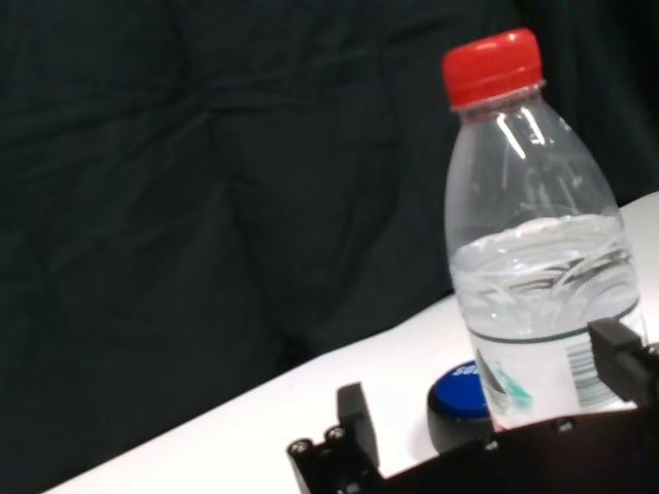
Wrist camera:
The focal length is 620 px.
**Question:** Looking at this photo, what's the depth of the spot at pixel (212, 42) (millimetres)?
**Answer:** 526mm.

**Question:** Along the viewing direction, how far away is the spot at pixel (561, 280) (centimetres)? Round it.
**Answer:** 20cm.

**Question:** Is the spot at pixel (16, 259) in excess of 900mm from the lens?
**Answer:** No.

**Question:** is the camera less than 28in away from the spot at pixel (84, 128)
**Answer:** Yes.

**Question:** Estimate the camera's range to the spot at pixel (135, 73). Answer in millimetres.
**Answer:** 492mm.

